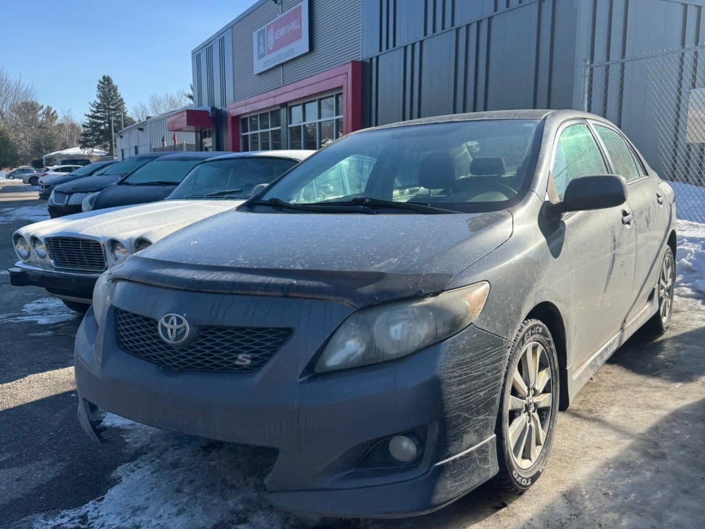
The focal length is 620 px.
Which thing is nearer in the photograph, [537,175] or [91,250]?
[537,175]

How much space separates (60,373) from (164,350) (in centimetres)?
239

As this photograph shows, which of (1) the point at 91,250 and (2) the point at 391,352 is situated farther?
(1) the point at 91,250

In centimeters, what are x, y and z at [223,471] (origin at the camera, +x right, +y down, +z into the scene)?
(-58, 94, 278)

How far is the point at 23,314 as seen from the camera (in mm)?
5945

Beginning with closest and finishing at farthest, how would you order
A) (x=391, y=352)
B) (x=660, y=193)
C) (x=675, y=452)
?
1. (x=391, y=352)
2. (x=675, y=452)
3. (x=660, y=193)

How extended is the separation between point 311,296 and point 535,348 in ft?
3.29

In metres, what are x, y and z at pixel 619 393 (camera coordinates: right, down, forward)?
(1.56, 0.75, 3.60)

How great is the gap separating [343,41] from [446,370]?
16205 mm

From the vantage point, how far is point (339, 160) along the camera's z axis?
3721 millimetres

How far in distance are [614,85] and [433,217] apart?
29.9 ft

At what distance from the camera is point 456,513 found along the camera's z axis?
240 cm

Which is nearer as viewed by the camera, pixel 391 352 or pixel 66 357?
pixel 391 352

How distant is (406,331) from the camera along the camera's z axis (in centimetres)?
203

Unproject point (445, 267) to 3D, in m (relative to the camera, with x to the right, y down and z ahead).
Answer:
(0.33, 0.01, 2.18)

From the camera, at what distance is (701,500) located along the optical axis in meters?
2.45

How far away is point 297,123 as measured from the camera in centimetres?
2002

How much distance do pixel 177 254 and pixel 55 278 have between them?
273cm

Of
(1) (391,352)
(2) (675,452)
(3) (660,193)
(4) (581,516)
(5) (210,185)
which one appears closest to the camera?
(1) (391,352)

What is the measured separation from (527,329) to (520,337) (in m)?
0.08

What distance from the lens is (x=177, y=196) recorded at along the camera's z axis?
21.0 ft

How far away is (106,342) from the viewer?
2463mm

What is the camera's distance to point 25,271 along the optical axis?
5.04 meters
